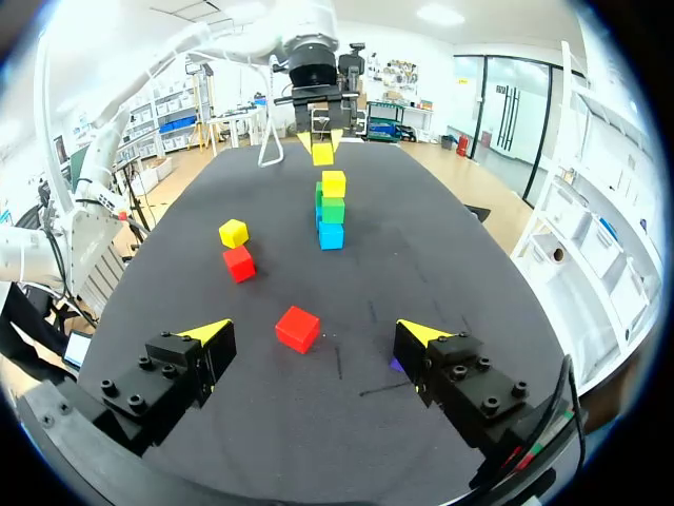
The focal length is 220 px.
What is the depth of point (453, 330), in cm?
21.0
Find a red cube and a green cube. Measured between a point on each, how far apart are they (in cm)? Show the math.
Red cube: pixel (237, 258), depth ≈ 25.5 cm
Green cube: pixel (333, 206), depth ≈ 29.4 cm
Difference in the image plane ≈ 13.5 cm
Depth difference = 29.4 - 25.5 = 3.9 cm
Distance = √(difference in the image plane² + depth difference²) = √(13.5² + 3.9²) = 14.1 cm
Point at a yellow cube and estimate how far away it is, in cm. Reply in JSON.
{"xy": [235, 231], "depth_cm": 29.9}
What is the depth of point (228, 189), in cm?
47.2
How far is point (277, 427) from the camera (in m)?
0.140
